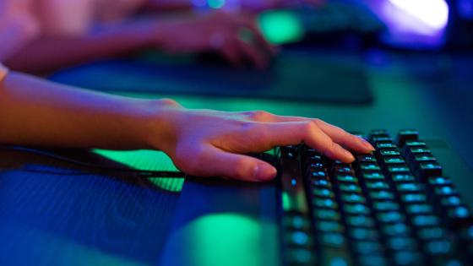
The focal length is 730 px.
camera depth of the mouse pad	71.7 cm
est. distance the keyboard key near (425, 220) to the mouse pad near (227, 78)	34.2 cm
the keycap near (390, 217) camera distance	41.6 cm
